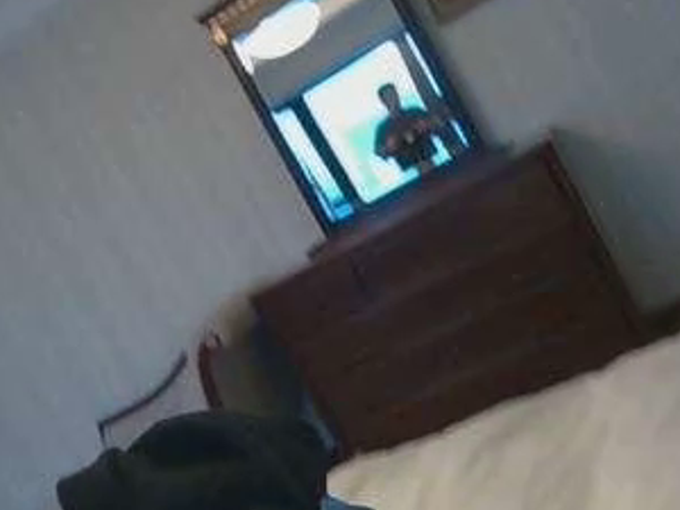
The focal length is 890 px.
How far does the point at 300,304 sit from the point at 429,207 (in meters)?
0.570

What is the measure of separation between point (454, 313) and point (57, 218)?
6.009ft

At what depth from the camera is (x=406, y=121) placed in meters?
3.360

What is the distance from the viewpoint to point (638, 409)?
1.255 m

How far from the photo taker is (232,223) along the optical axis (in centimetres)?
362.7

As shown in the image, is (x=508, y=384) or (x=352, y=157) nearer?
(x=508, y=384)

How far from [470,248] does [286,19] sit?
3.739 feet

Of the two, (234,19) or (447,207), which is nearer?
(447,207)

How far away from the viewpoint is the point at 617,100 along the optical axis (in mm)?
3209

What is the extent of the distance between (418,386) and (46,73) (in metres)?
2.003

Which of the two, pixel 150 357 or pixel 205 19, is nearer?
pixel 205 19

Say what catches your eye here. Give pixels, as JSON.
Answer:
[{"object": "black T-shirt", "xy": [189, 472]}]

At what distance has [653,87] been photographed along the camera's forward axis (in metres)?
3.175

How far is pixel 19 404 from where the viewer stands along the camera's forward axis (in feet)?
13.344

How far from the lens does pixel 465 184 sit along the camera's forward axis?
2931 mm

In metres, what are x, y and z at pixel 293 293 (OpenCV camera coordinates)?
(-0.168, 0.138, 3.122)

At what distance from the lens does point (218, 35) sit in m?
3.409

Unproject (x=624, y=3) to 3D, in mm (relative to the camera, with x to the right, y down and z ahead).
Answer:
(950, -844, 3138)
